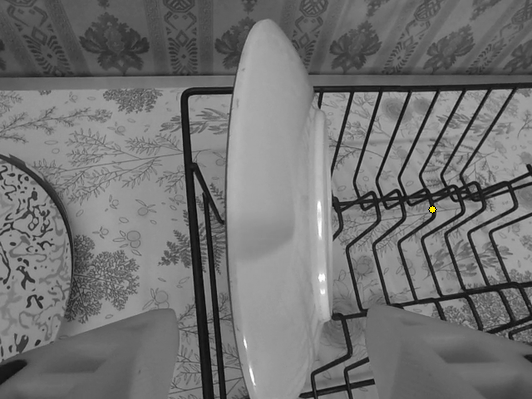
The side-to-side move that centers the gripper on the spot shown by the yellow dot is 169 mm to the right.
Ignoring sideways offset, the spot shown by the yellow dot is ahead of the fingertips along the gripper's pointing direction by 224 mm.
